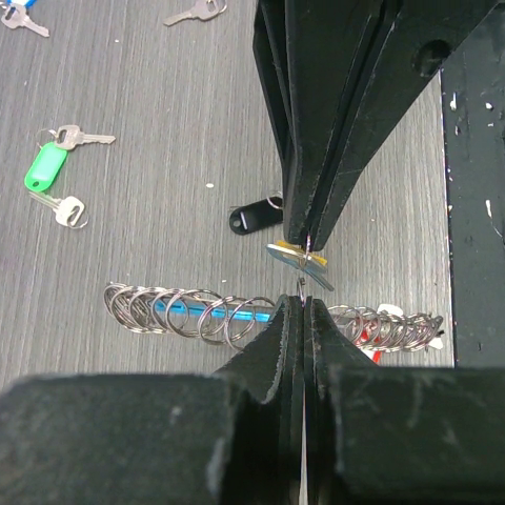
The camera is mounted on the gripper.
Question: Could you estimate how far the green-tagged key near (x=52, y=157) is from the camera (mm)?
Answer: Estimated at 349 millimeters.

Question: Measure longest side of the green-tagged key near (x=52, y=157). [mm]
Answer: around 43 millimeters

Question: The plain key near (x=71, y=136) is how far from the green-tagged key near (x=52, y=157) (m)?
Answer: About 0.024 meters apart.

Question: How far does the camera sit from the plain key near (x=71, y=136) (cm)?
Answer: Roughly 35.5 centimeters from the viewpoint.

